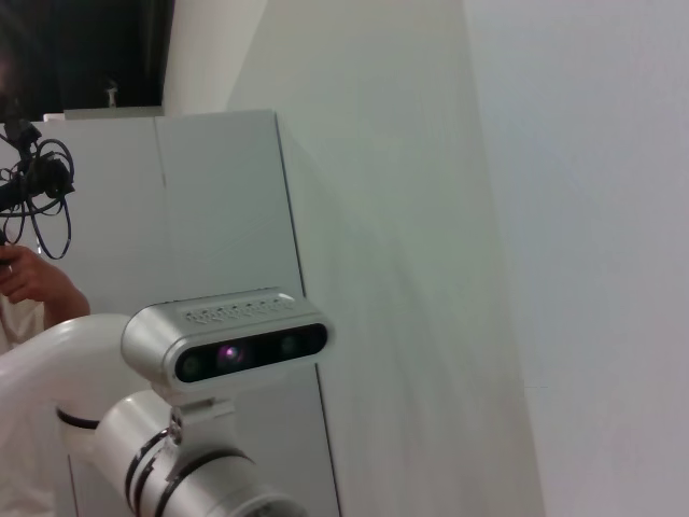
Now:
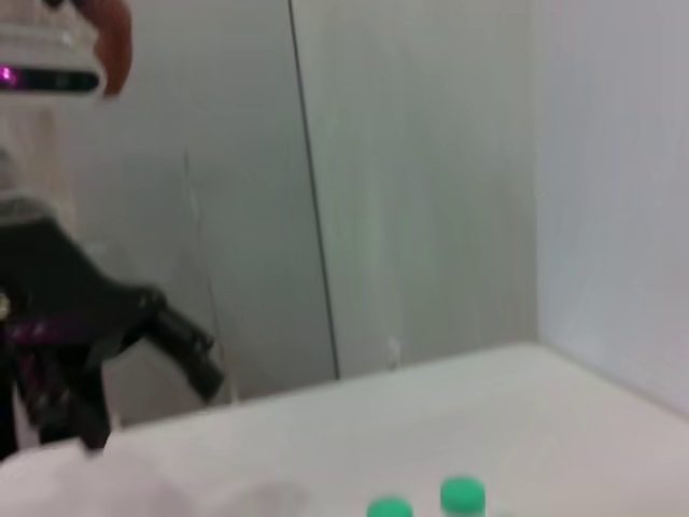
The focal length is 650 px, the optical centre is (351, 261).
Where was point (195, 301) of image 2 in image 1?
out of view
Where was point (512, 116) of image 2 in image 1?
[507, 346]
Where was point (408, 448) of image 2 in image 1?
out of view
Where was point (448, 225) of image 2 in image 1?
[460, 457]
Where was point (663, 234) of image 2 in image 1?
[666, 480]
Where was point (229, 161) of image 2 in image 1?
[237, 396]
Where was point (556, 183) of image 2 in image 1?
[552, 423]
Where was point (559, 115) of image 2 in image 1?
[543, 356]
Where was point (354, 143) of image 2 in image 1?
[360, 372]
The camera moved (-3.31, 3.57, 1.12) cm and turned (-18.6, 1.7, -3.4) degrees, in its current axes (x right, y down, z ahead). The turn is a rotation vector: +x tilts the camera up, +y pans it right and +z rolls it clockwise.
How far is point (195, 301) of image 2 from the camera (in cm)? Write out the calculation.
Match in image 1: out of view, so can't triangulate
Estimated depth ≈ 173.0 cm
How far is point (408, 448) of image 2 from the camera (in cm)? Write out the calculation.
Match in image 1: out of view, so can't triangulate
Estimated depth ≈ 56.0 cm
